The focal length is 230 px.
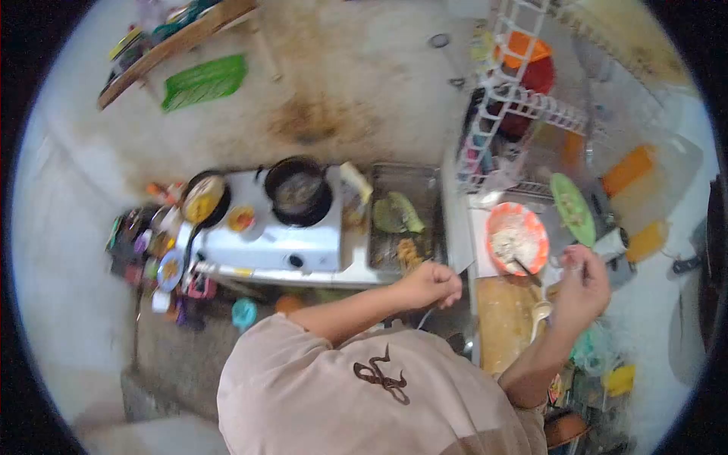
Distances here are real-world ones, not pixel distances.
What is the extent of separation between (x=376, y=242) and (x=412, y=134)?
1.258 ft

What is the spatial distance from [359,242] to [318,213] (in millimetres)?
165

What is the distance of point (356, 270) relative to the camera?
0.75m

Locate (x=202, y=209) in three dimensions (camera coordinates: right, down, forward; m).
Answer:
(-0.654, -0.094, 0.738)

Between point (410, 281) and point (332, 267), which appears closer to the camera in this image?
point (410, 281)

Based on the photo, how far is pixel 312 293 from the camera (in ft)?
3.83

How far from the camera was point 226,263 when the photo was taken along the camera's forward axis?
2.426ft

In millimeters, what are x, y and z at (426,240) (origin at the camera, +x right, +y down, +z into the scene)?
(194, 22, 771)

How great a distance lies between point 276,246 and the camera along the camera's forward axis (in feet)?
2.38

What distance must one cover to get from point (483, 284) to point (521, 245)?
0.17 meters

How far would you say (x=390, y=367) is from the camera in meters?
0.21

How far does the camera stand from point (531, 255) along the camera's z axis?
0.48 meters

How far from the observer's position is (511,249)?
0.51 m

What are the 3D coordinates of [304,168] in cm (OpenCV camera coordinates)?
(-21.4, -21.4, 73.1)

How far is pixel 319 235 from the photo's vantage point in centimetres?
72.0

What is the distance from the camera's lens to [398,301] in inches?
12.64

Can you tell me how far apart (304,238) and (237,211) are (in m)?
0.27

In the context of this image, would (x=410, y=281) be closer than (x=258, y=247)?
Yes

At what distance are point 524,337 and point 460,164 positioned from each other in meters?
0.46

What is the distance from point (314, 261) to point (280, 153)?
43.5cm
